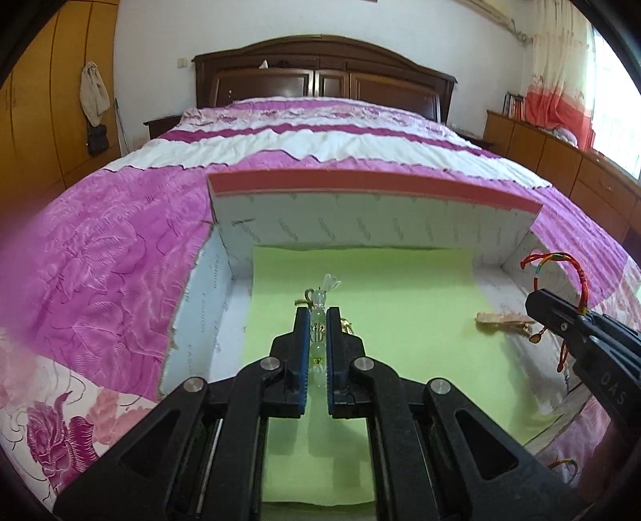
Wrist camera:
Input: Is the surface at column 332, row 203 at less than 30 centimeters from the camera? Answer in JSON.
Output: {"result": true}
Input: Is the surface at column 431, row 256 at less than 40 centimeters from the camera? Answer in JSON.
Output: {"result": true}
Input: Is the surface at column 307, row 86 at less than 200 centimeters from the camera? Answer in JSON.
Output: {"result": true}
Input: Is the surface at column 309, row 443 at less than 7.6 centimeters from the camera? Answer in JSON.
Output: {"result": false}
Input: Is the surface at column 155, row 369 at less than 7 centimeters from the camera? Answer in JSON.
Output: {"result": false}
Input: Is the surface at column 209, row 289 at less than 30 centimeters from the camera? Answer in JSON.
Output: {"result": true}
